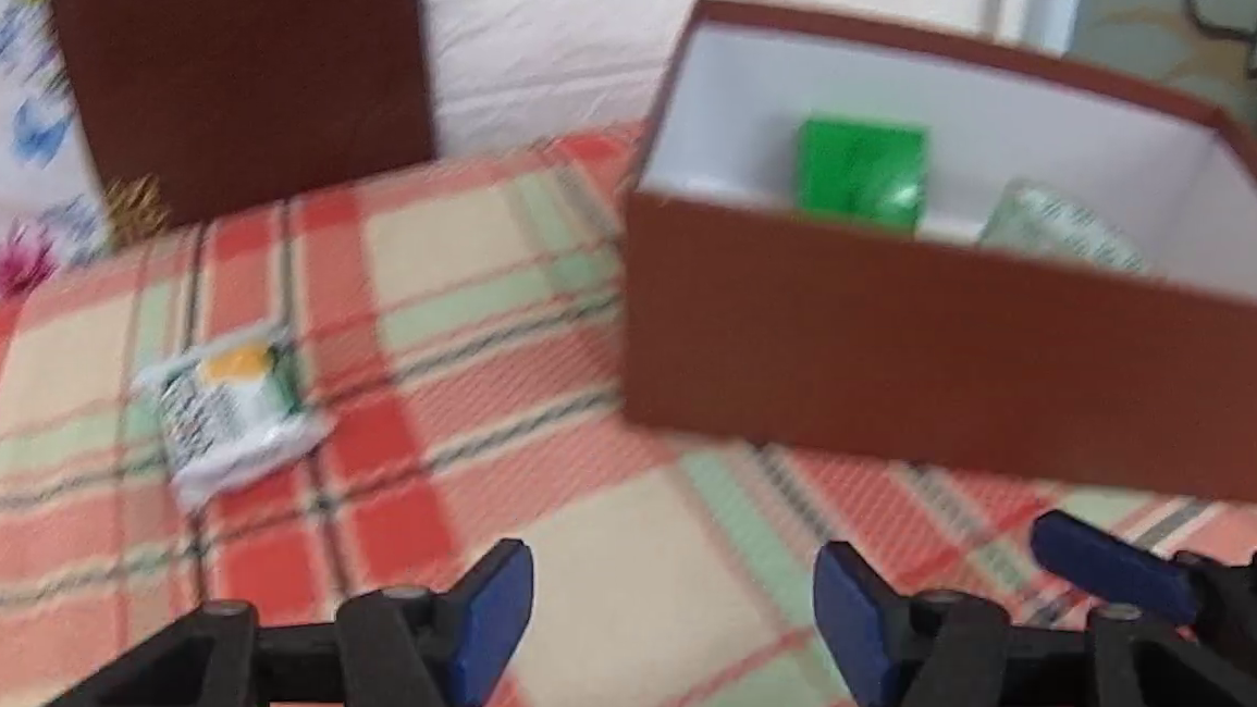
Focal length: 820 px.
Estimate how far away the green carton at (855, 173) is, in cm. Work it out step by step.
Actual size ≈ 6.3 cm
Endpoints: (794, 168), (927, 180)
Apparent size = √((927 − 794)² + (180 − 168)²) = 134 px
Distance from the camera = focal length × actual size ÷ apparent size = 820 × 6.3 ÷ 134 = 38.6 cm
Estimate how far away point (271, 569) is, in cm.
24.0
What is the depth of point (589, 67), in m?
0.493
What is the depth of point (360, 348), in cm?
31.8
